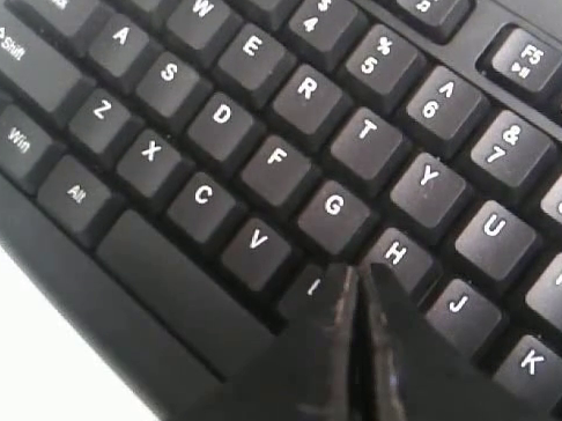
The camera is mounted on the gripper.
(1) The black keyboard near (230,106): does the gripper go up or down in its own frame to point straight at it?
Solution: up
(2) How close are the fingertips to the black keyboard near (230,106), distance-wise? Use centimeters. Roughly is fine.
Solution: 7 centimeters
